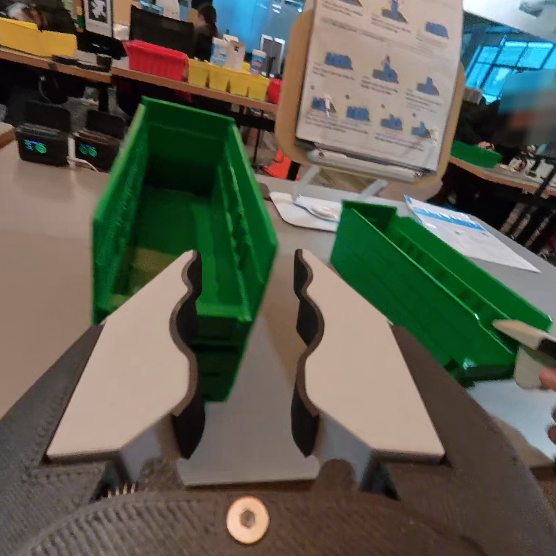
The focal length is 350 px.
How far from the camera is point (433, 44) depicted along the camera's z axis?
0.639m

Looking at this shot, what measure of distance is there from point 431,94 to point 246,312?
0.618 metres

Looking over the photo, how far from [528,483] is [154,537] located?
2.41 inches

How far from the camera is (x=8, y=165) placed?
55.6 centimetres

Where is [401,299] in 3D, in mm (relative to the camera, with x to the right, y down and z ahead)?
(143, 25, 421)

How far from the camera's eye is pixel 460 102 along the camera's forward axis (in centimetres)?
66.9

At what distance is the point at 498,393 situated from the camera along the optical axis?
1.371ft

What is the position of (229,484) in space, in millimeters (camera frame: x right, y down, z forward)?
(-36, 148, 244)

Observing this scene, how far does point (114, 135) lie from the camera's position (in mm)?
667

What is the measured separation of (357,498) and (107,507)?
37 millimetres

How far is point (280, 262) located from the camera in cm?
53.8

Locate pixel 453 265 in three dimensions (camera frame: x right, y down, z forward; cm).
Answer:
(22.7, -1.7, 47.3)

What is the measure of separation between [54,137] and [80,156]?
0.066 m

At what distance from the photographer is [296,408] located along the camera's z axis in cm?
7.9

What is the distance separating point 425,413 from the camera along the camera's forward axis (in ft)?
0.236

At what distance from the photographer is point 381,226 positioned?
575mm
